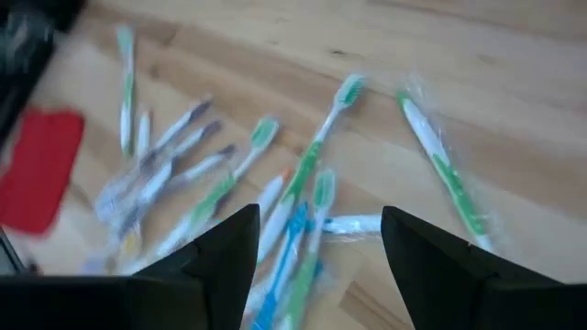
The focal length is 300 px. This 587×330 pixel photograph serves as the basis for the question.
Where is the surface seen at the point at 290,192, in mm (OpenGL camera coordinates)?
(-3, -23, -260)

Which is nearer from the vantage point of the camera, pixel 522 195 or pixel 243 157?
pixel 522 195

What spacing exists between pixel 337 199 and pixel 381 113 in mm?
81

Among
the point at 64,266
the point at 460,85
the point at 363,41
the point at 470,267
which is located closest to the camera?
the point at 470,267

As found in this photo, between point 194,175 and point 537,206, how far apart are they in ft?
0.972

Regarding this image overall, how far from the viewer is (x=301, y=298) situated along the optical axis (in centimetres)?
23.6

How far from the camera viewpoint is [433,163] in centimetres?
22.2

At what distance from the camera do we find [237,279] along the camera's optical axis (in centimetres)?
7.9

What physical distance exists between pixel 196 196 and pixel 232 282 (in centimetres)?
25.7

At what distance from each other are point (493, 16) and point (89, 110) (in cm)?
52.6

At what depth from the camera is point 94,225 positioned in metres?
0.395

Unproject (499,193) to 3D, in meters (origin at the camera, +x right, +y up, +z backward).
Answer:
(0.140, -0.019, -0.202)

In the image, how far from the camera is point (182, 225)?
0.314 m

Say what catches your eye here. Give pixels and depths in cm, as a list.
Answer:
- brushes [297,223]: 24.7 cm

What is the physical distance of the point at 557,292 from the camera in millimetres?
43

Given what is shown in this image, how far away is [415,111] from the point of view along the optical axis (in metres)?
0.236

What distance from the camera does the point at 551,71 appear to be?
0.205 meters

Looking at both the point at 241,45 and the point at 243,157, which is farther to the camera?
the point at 241,45
